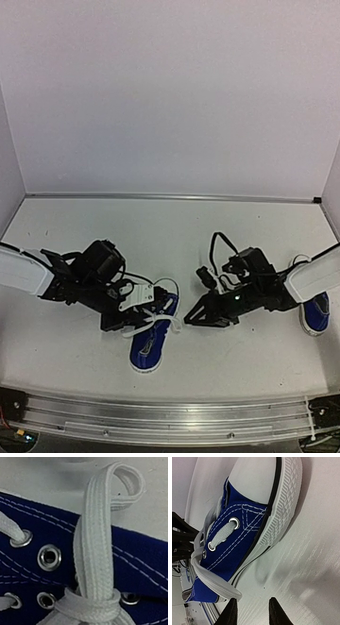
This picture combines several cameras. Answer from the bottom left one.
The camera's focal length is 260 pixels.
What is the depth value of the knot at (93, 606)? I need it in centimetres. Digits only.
8.2
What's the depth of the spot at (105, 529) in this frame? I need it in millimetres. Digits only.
84
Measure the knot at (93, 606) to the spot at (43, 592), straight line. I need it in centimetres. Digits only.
3.0
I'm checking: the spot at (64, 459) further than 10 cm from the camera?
yes
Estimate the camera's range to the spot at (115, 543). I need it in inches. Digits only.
3.5
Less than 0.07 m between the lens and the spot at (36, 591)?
no
